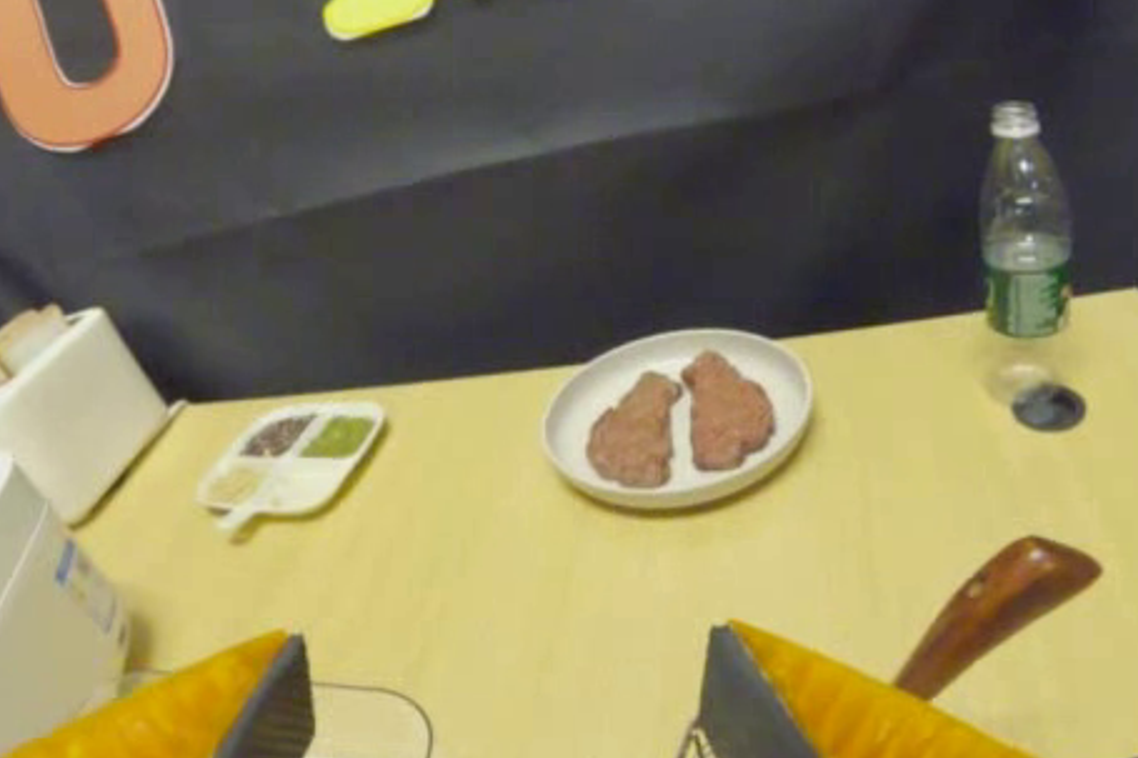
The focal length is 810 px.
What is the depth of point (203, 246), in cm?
83.8
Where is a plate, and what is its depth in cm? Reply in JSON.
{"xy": [586, 396], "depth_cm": 63.1}
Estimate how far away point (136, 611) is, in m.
0.544
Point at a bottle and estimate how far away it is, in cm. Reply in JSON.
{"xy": [1021, 183], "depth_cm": 41.3}
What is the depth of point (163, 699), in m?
0.111
